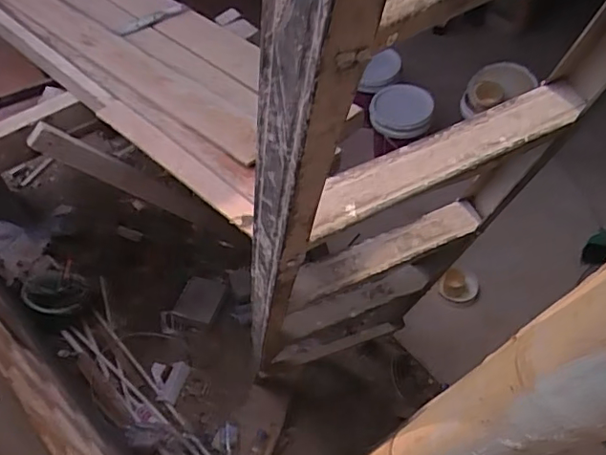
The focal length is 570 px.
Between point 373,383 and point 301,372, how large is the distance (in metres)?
0.255

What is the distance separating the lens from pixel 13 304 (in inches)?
85.97

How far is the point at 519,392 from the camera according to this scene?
39.2 centimetres

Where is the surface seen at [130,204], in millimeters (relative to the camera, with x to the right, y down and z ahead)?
(-755, -102, 2502)

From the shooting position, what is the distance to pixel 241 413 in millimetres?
2004

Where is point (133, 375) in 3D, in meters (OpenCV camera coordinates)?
(-0.617, 0.537, 2.082)

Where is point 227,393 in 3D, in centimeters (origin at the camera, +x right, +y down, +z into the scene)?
(-27.4, 59.7, 206.0)

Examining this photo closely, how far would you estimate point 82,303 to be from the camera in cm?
217.3

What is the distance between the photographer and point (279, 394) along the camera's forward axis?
6.583ft

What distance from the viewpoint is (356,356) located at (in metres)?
2.036

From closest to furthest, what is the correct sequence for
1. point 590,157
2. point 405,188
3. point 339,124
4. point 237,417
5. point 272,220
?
1. point 339,124
2. point 272,220
3. point 405,188
4. point 590,157
5. point 237,417

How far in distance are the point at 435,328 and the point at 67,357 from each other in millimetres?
1410

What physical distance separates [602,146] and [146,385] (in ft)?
5.674

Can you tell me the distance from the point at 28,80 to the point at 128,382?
146.2 centimetres

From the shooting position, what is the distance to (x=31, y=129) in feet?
3.837

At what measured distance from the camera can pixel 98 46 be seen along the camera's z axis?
117.2 cm

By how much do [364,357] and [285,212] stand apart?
5.057 feet

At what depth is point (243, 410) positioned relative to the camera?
200.5 centimetres

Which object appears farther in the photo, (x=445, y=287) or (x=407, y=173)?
(x=445, y=287)

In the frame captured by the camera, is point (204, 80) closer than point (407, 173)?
No

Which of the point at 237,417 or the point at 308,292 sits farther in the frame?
the point at 237,417

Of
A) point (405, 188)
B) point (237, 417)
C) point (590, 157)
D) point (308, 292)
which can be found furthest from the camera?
point (237, 417)

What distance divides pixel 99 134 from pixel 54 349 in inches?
50.71
